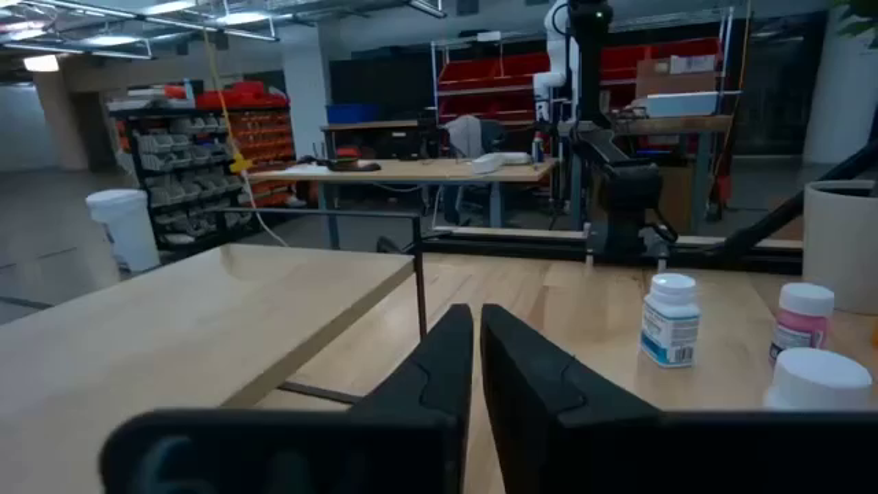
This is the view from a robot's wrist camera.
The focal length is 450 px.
Input: A puck slides from the white cap located at column 805, row 299 horizontally toward the right border of the image. Will it go over the image's central vertical line?
Output: No.
Input: If this photo were flipped left to right, would the white bottle located at column 672, row 313 appear to the right or left of the white cap located at column 805, row 299?
Output: Right.
